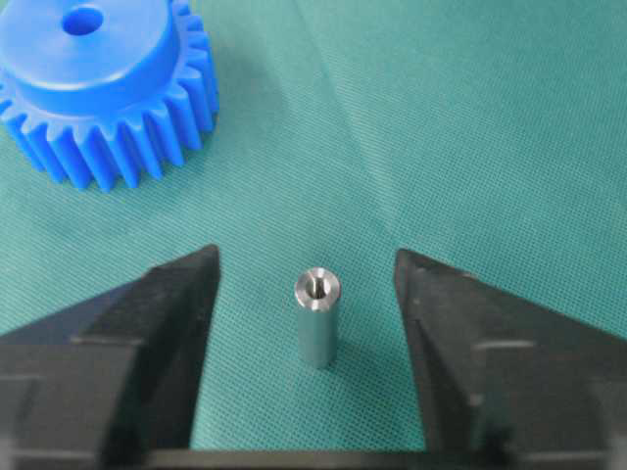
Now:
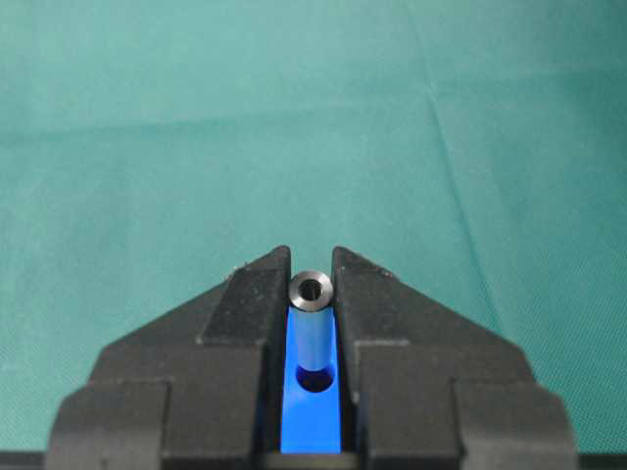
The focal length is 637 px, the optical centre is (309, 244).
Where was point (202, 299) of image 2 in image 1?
on the gripper
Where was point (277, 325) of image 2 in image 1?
on the gripper
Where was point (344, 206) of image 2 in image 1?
out of view
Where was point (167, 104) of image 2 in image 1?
out of view
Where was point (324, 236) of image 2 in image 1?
out of view
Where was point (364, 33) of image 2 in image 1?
out of view
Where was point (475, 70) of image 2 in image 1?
out of view
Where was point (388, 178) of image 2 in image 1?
out of view
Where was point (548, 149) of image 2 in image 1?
out of view
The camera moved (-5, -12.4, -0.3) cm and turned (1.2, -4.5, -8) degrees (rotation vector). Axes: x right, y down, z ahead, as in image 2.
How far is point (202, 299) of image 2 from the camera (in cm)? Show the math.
In image 1: it moves with the camera, so can't triangulate
Estimated depth: about 11.3 cm
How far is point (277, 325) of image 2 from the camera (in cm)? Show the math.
In image 1: it moves with the camera, so can't triangulate
Estimated depth: about 12.0 cm
